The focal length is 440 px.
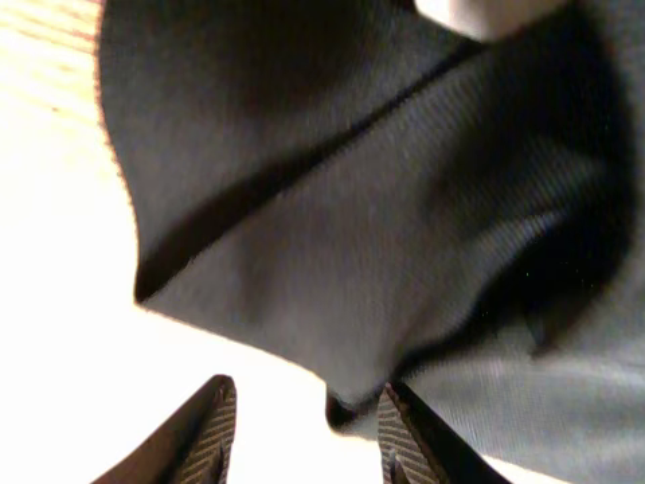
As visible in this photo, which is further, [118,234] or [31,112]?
[118,234]

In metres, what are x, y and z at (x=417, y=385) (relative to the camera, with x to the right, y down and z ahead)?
(0.024, 0.037, 0.112)

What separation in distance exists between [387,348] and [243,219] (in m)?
0.05

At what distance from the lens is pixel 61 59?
8.7 centimetres

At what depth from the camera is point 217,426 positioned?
80 millimetres

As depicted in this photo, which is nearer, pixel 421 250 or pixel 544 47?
pixel 544 47

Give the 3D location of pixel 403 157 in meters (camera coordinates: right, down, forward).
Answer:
(0.016, -0.016, 0.085)

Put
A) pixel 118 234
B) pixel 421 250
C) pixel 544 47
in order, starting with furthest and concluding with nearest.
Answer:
pixel 118 234 > pixel 421 250 > pixel 544 47

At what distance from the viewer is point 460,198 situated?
8.6 cm

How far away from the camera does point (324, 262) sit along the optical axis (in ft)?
0.33

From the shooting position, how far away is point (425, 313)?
0.10 m

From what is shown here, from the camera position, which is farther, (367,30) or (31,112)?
(31,112)

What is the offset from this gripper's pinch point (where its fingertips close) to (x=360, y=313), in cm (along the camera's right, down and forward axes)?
(1.2, -1.7, 1.0)

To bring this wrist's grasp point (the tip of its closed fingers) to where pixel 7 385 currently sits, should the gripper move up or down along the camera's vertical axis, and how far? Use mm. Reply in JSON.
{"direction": "down", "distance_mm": 25}

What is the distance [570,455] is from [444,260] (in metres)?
0.08

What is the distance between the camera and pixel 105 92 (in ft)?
0.29

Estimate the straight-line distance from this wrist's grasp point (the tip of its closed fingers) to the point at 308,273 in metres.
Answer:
0.03

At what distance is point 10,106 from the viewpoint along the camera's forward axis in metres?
0.10

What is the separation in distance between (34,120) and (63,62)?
0.059 ft

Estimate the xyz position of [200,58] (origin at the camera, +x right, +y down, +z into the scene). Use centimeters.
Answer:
(-2.3, -3.4, 8.0)

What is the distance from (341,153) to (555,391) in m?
0.08

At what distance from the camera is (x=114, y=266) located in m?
0.12

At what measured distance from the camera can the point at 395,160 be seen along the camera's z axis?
8.5 centimetres

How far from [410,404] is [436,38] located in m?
0.06

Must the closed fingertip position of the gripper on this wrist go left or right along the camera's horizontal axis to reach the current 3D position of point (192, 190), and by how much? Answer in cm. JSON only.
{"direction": "left", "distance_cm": 2.6}

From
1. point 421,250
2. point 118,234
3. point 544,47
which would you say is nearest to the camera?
point 544,47

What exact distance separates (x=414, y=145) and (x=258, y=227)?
0.04m
